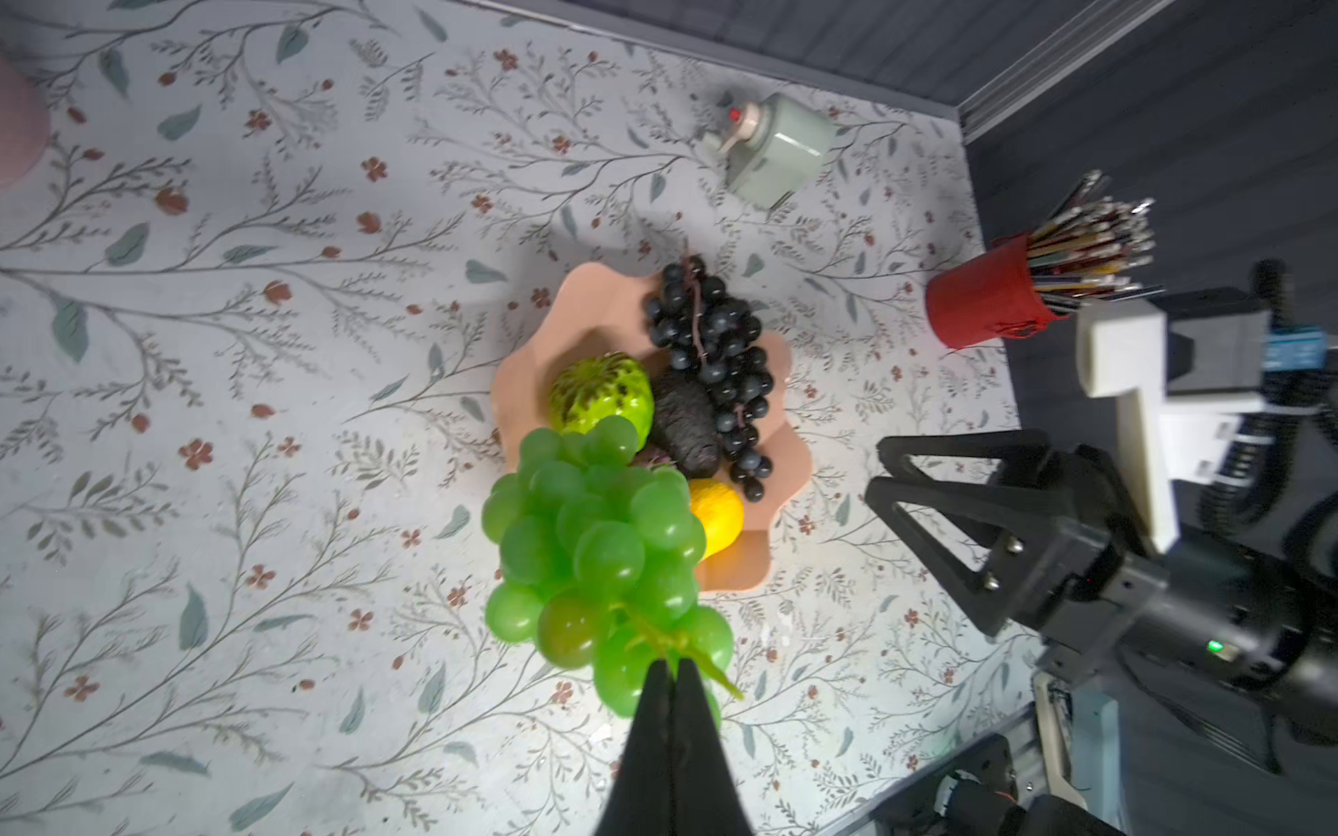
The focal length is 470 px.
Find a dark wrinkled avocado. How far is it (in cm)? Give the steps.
Location: (685, 416)
Edges: (673, 370), (689, 478)
Size in the image = √((689 − 673)² + (478 − 370)²) = 109 px
Actual size ≈ 8.0 cm
Distance from the camera = focal length × actual size ÷ size in the image = 470 × 8.0 ÷ 109 = 34.5 cm
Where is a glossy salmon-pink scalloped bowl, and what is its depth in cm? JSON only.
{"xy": [596, 320], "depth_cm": 36.4}
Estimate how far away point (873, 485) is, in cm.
23.0
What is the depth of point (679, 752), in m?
0.07
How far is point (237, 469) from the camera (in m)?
0.29
